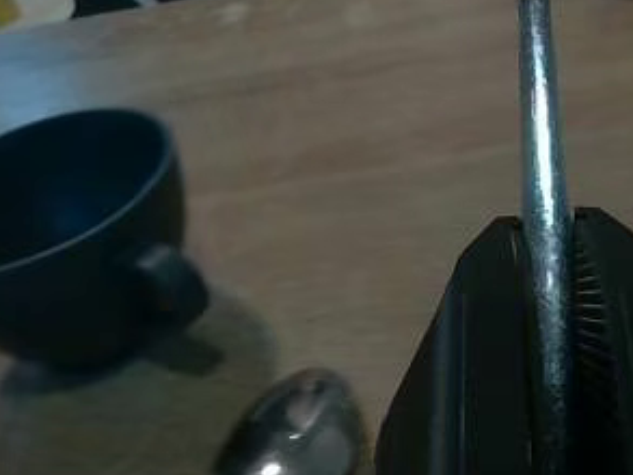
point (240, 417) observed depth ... 26.3 centimeters
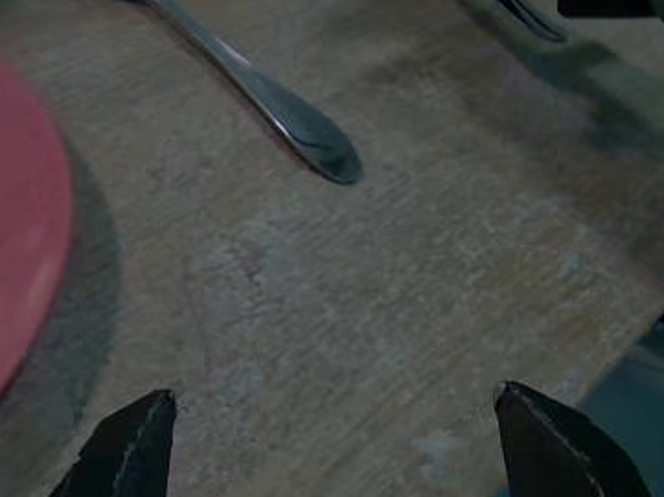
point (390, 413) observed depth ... 21.0 centimeters
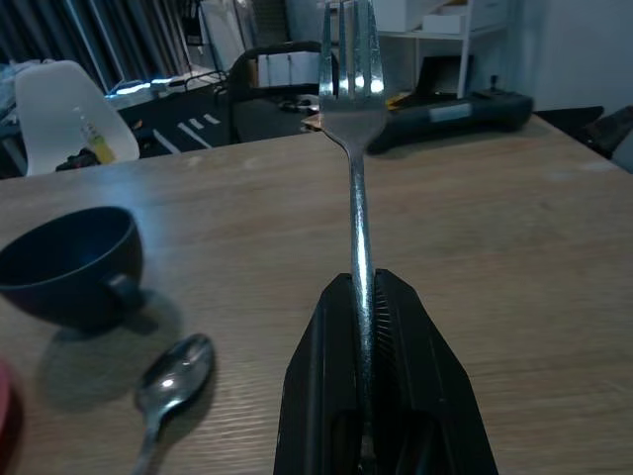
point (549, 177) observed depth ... 38.1 centimeters
